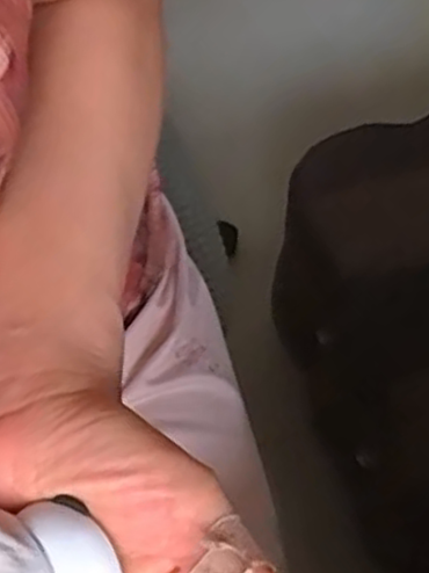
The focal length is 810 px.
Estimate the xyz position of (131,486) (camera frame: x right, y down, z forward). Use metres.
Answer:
(-0.024, 0.057, 0.234)

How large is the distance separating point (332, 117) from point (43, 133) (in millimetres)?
1031

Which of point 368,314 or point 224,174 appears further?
point 224,174

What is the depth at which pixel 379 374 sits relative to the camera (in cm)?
70.0

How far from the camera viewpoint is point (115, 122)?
32.3 cm

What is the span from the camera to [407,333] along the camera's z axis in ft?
2.255

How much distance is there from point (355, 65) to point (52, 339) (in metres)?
1.147

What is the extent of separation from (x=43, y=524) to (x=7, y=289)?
85 millimetres

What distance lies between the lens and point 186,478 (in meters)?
0.236

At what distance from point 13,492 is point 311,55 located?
1177mm

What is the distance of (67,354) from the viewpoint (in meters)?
0.264

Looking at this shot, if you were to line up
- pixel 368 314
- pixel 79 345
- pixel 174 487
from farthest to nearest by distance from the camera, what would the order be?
1. pixel 368 314
2. pixel 79 345
3. pixel 174 487

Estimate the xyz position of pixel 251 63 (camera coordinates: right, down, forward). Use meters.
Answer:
(0.059, -0.358, 1.292)

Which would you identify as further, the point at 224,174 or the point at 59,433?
the point at 224,174

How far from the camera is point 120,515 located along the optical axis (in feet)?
0.774

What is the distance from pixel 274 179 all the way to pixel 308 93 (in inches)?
6.24

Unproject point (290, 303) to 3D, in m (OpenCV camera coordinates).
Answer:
(0.083, 0.018, 0.880)

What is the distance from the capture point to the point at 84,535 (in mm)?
235

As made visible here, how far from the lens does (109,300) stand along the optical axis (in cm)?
28.4

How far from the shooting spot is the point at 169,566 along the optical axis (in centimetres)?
23.9

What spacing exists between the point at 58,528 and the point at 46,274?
0.088 metres

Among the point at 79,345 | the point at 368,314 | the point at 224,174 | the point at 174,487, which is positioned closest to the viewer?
the point at 174,487

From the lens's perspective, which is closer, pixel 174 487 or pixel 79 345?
pixel 174 487
